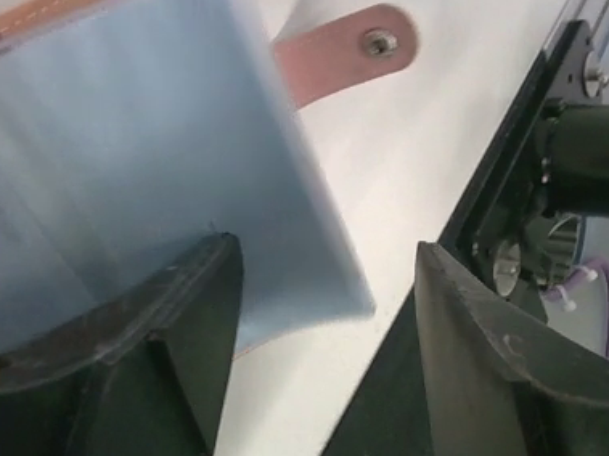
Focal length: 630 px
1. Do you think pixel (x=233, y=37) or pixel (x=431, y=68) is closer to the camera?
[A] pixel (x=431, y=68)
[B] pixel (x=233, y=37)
B
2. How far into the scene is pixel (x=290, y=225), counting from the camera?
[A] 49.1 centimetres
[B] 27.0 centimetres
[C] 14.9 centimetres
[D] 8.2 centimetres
C
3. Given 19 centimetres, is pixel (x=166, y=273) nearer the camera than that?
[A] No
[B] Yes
B
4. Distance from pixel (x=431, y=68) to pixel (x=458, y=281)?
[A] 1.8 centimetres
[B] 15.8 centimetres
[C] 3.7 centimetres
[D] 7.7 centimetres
B
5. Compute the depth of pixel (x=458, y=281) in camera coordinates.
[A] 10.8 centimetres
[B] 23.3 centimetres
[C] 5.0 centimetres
A
